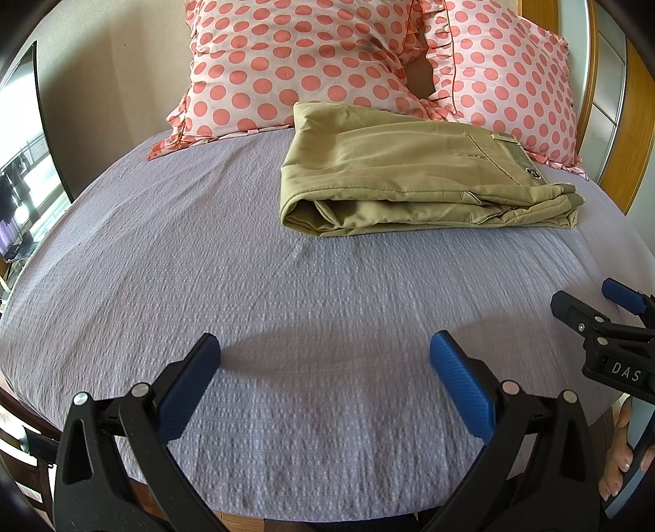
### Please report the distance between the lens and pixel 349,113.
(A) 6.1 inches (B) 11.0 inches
B

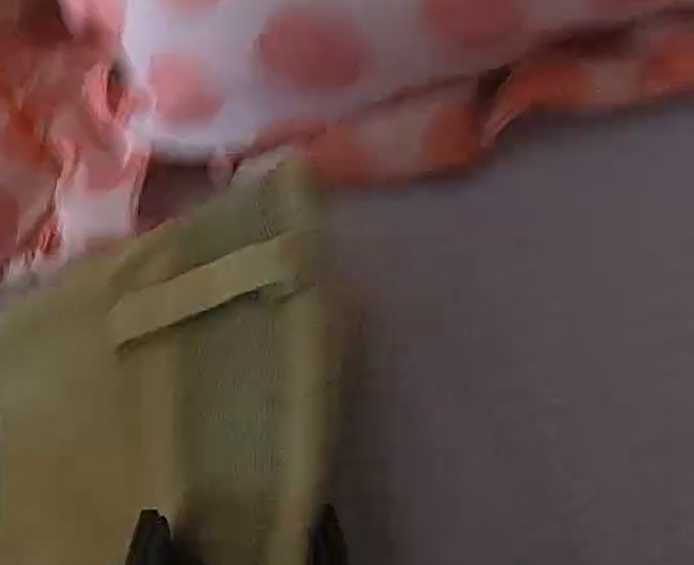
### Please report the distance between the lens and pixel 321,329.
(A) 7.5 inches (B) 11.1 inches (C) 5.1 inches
C

